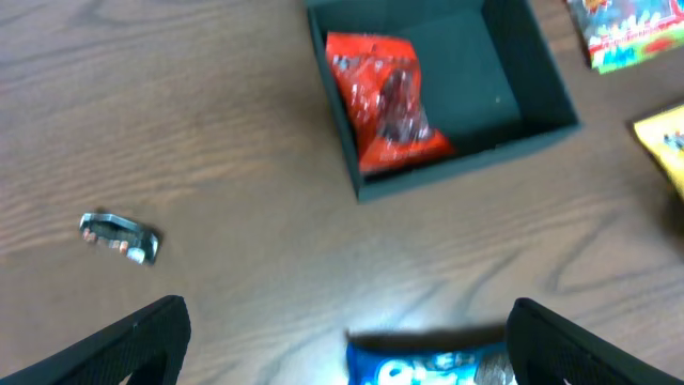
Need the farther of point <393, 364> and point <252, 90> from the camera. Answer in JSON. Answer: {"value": "point <252, 90>"}
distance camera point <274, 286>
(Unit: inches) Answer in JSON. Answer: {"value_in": 13.8}
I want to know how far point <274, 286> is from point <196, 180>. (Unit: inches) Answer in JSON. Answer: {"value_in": 5.6}
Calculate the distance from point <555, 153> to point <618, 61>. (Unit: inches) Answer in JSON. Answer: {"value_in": 4.7}
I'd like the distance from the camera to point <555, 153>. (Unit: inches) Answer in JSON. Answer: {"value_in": 14.4}
